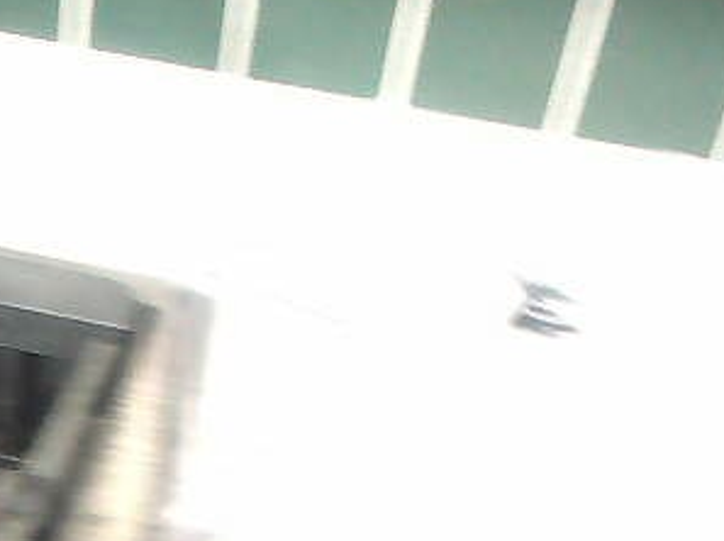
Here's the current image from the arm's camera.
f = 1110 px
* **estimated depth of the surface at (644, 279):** 55.0 cm
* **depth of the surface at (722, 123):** 53.7 cm
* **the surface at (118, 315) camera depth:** 39.6 cm
